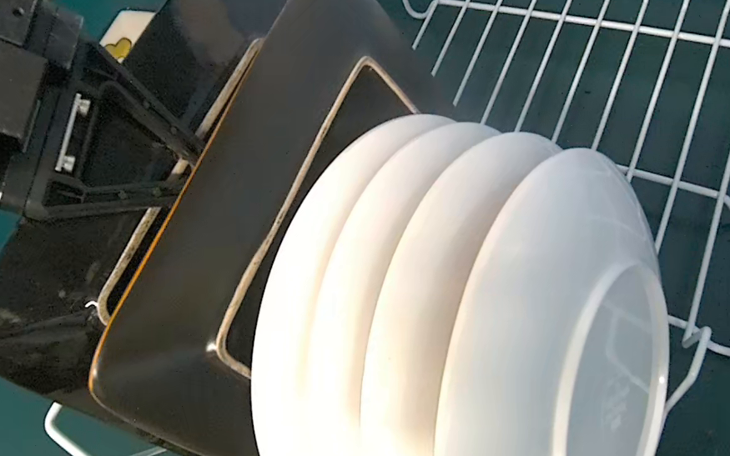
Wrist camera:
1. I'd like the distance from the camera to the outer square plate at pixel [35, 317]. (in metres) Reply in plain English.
The outer square plate at pixel [35, 317] lies at roughly 0.215 m from the camera.
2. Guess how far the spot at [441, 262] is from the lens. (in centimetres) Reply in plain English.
Measured from the camera, the spot at [441, 262] is 20.6 cm away.
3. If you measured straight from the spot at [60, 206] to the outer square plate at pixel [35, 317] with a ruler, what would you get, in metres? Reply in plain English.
A string stretched from the spot at [60, 206] to the outer square plate at pixel [35, 317] would measure 0.051 m.
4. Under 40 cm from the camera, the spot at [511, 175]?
Yes
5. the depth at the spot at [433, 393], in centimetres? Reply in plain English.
The depth of the spot at [433, 393] is 19.7 cm.
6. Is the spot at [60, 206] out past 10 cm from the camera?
Yes
